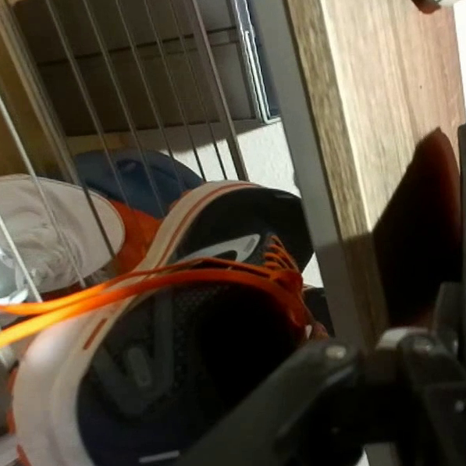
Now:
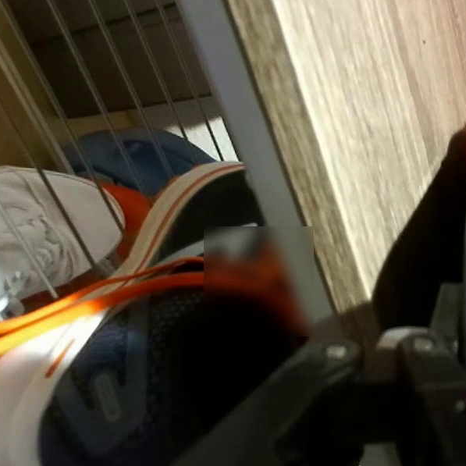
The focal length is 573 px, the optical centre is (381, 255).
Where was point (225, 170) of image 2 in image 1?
[231, 187]
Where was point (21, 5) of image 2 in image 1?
[32, 28]
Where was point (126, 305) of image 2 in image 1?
[151, 293]
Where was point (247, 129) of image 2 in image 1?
[300, 141]
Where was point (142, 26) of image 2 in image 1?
[141, 57]
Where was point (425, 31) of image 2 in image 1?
[422, 78]
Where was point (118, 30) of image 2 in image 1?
[119, 58]
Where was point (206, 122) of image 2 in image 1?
[193, 147]
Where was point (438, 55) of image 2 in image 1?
[430, 98]
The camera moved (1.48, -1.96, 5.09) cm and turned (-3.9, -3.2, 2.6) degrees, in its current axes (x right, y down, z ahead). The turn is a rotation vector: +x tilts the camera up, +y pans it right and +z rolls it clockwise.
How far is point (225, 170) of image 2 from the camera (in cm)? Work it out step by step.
In image 1: (231, 187)
Lens distortion: small
Corrected for the turn = (231, 187) rotated by (3.9, 3.2, -2.6) degrees = (260, 154)
Shift in x = 260 - 225 = 35 px
Pixels from centre = 260 - 381 = -121 px
Depth = (focal length * move right - pixels from centre * move ahead) / shift = (573 * 1.48 - (-121) * 5.09) / 35 = (848.04 - (-615.89)) / 35 = 1463.93 / 35 = 41.8 cm
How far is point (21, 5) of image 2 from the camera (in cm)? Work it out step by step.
In image 1: (32, 28)
Lens distortion: small
Corrected for the turn = (32, 28) rotated by (3.9, 3.2, -2.6) degrees = (55, 5)
Shift in x = 55 - 21 = 34 px
Pixels from centre = 55 - 381 = -326 px
Depth = (focal length * move right - pixels from centre * move ahead) / shift = (573 * 1.48 - (-326) * 5.09) / 34 = (848.04 - (-1659.34)) / 34 = 2507.38 / 34 = 73.7 cm
